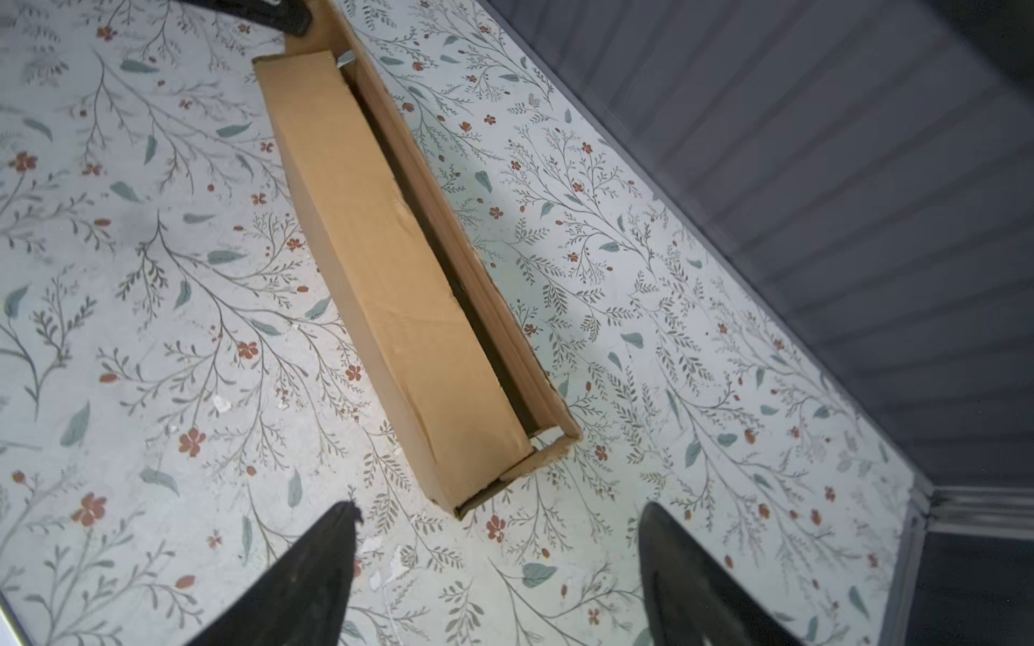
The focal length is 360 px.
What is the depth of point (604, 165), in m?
0.526
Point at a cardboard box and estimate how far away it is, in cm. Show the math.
Location: (468, 395)
Edge pixels: (272, 56), (513, 480)
Apparent span = √((513 - 272)² + (480 - 56)²) = 488 px
Real span ≈ 27.3 cm
Depth = focal length × real span / apparent span = 360 × 27.3 / 488 = 20.1 cm
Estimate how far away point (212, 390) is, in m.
0.294
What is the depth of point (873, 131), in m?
0.378
